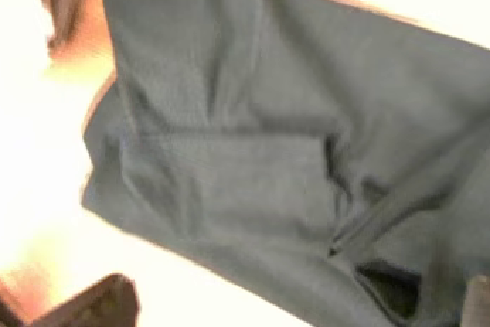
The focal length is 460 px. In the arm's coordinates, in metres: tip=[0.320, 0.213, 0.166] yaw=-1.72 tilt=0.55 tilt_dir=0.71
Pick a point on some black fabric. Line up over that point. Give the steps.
Black fabric: pixel (359, 160)
Going straight down, the gripper lands at: (427, 181)
Gap right in the image ≈ -0.040 m
Gap up in the image ≈ 0.006 m
Image right, in the arm's axes = (cos(yaw), sin(yaw)) = (cos(-1.72), sin(-1.72)) = (-0.149, -0.989)
Image up, in the arm's axes = (-sin(yaw), cos(yaw)) = (0.989, -0.149)
Move = gap right * image right + gap up * image up = -0.040 * (-0.149, -0.989) + 0.006 * (0.989, -0.149) = (0.012, 0.039) m
Target = tip + move = (0.320, 0.213) + (0.012, 0.039) = (0.332, 0.252) m
Distance to move = sqrt(0.012^2 + 0.039^2) = 0.041 m
Lined up to begin with (within 0.02 m)? 0.041 >= 0.02, so no
